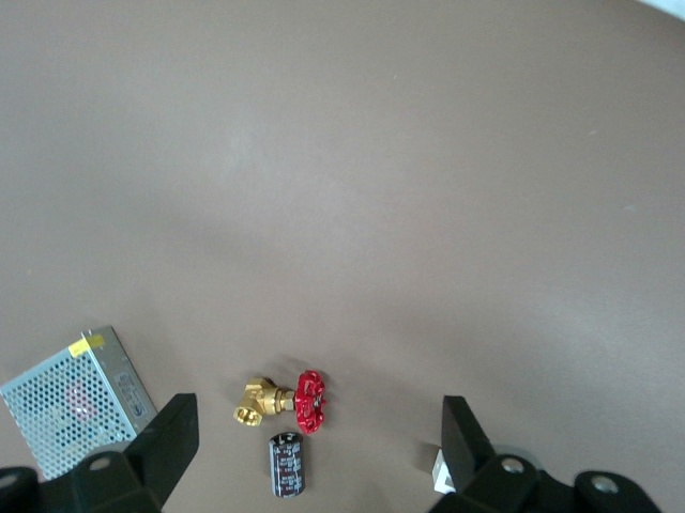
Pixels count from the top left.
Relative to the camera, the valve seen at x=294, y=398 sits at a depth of 36 centimeters.
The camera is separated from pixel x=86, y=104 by 40 centimeters.
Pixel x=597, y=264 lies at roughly 35 centimeters from the camera.
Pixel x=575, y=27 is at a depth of 35 centimeters.
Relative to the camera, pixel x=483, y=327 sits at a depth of 36 centimeters.
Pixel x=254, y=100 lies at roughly 38 centimeters from the camera.
